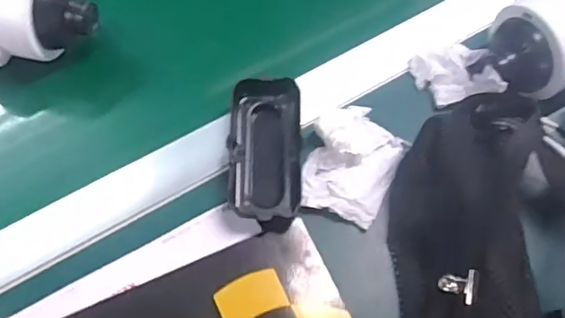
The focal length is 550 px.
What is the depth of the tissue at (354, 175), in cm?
39.7
